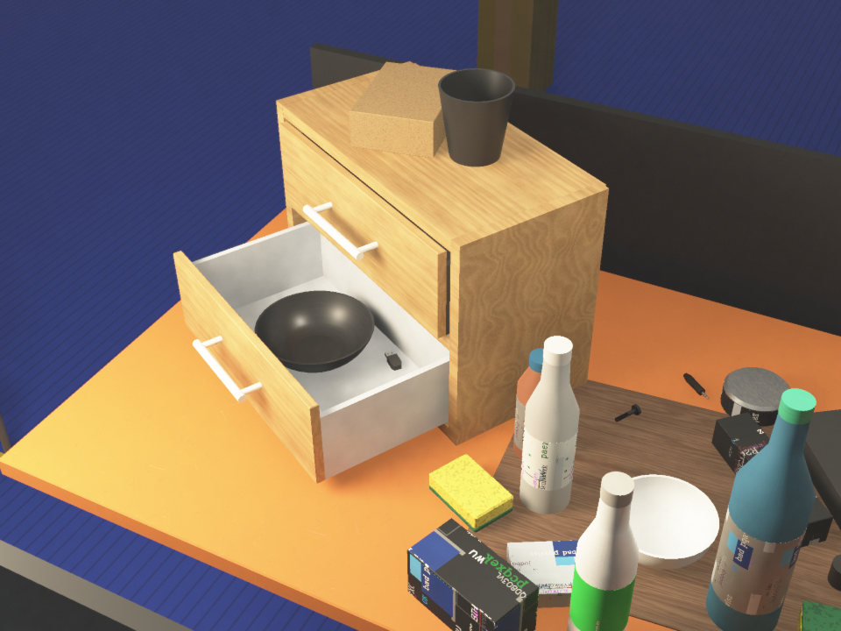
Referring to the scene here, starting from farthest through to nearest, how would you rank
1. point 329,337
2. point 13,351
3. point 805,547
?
point 13,351 > point 329,337 > point 805,547

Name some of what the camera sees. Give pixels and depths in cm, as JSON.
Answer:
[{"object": "plug", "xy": [695, 385], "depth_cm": 145.8}, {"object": "box", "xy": [469, 583], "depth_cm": 112.7}]

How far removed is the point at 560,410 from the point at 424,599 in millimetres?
249

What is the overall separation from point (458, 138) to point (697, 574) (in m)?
0.57

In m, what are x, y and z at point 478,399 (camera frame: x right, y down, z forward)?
(0.072, 0.103, 1.358)

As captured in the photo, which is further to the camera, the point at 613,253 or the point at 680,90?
the point at 680,90

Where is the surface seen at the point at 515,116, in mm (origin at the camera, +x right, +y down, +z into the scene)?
(144, -302, 1670)

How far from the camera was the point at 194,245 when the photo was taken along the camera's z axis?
11.257 ft

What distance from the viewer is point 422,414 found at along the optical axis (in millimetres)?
1356

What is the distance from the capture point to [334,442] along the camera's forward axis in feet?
4.23

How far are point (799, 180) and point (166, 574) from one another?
159.2cm

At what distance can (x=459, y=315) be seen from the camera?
4.122 feet

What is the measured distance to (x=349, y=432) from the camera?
1.29 meters

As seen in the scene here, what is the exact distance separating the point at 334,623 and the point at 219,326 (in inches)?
43.18

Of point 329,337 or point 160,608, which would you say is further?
point 160,608

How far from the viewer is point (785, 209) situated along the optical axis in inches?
60.96

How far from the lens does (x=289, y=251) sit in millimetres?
1577

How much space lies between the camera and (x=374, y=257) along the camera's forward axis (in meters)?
1.36
